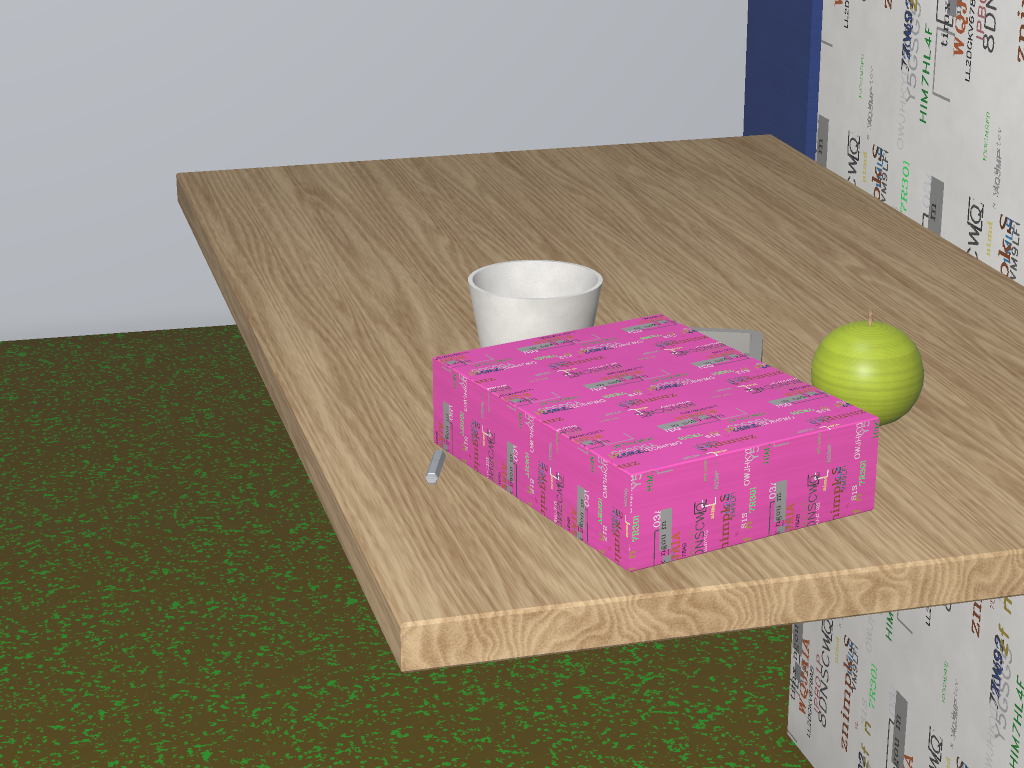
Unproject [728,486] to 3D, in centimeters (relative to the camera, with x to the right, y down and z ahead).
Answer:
(12.3, 5.8, 121.8)

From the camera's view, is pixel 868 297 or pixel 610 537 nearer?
pixel 610 537

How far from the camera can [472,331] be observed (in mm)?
1600

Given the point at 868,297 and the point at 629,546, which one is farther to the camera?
the point at 868,297

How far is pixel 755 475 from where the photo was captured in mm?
1226

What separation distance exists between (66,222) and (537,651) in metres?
2.73

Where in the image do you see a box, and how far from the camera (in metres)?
(654, 438), 1.230 metres

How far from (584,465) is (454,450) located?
6.30 inches

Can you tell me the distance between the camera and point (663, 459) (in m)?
1.20

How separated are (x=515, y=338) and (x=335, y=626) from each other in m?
1.36

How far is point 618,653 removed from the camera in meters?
2.66

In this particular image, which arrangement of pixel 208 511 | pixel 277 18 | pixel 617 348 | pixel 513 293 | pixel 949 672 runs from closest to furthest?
pixel 617 348 → pixel 513 293 → pixel 949 672 → pixel 208 511 → pixel 277 18

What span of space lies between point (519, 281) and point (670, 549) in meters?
0.34

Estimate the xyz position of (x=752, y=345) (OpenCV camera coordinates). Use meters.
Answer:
(0.170, -0.027, 1.513)

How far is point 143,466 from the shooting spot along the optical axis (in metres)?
3.24

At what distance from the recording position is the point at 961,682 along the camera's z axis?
2.01 metres

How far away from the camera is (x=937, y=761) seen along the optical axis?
6.813 ft

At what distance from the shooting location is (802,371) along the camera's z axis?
151.6 cm
